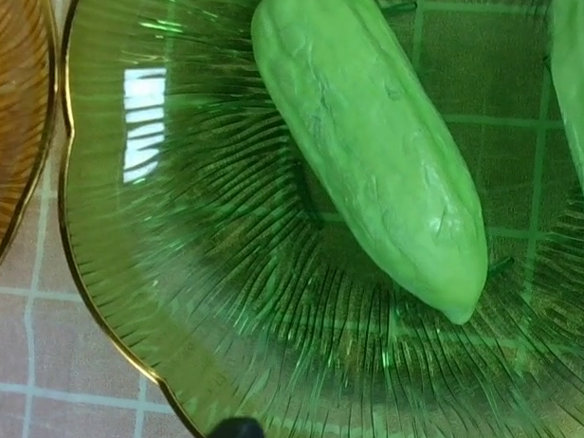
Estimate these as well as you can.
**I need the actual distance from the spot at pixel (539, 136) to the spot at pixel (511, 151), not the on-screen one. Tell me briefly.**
Close to 11 mm.

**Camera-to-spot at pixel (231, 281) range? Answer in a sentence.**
It's about 328 mm away.

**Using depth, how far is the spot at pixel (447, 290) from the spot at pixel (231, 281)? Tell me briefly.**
About 88 mm, straight-line.

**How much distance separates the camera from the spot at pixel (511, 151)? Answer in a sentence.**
That's 302 mm.

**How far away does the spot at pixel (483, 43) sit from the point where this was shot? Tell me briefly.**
Close to 305 mm.

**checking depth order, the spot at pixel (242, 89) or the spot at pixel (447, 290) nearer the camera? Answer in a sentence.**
The spot at pixel (447, 290) is closer to the camera.

